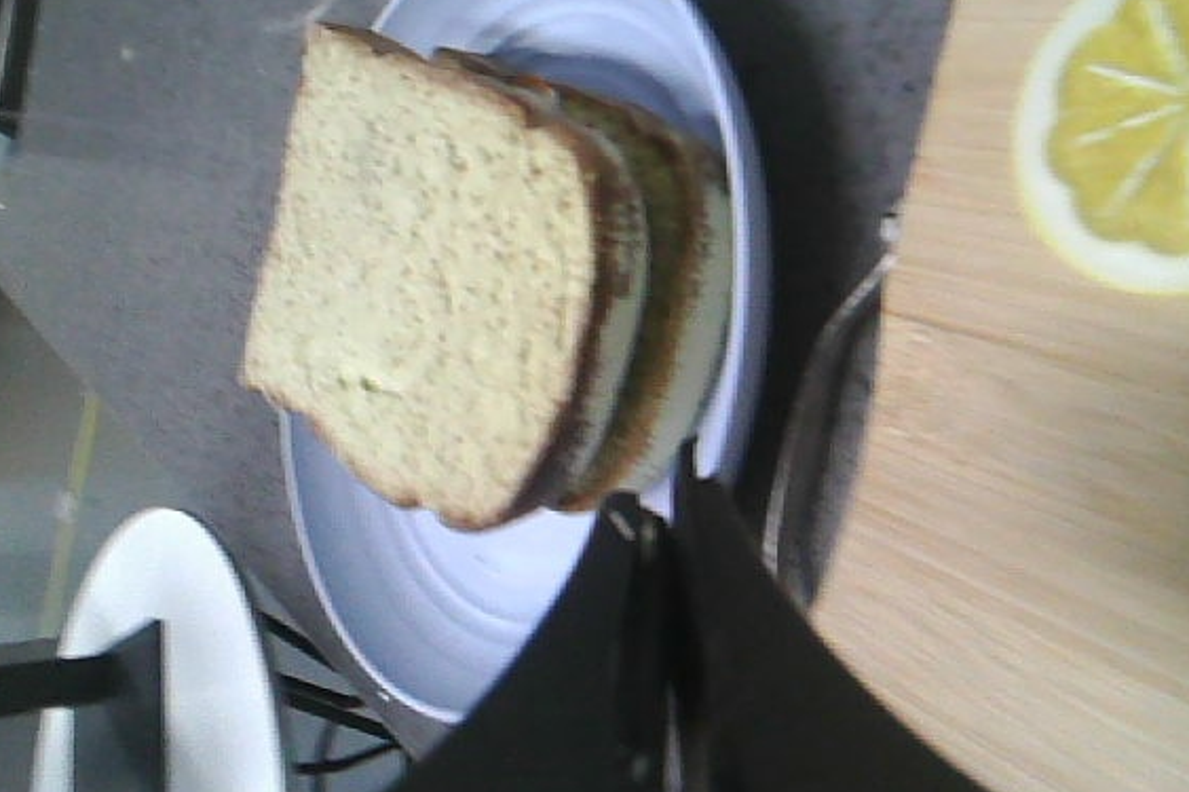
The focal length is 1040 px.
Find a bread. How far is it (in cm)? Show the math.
Position in the image: (448, 303)
Endpoints: (408, 502), (492, 84)
Size in pixels = √((492 − 408)² + (502 − 84)²) = 426 px
True size ≈ 10.8 cm
Distance = focal length × true size / size in pixels = 1040 × 10.8 / 426 = 26.4 cm
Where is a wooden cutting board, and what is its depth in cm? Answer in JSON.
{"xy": [1078, 583], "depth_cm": 17.5}
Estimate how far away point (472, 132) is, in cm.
24.7
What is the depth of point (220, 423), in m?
0.486
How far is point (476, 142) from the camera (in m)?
0.246
